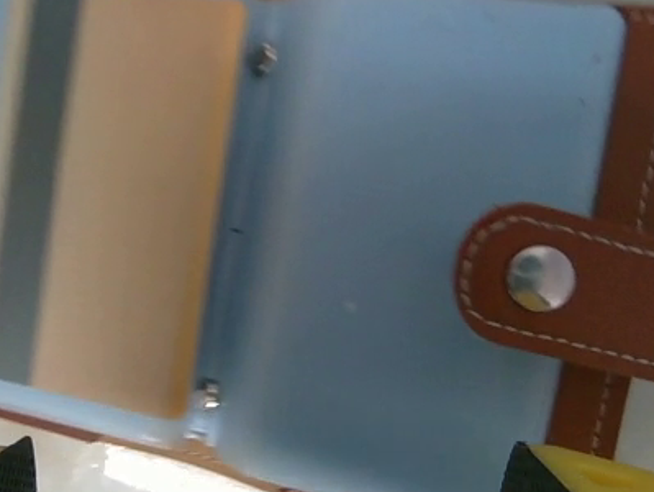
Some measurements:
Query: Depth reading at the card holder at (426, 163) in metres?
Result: 0.116 m
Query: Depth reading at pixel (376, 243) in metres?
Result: 0.119 m
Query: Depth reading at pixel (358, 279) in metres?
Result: 0.120 m
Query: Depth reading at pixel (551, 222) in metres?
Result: 0.098 m
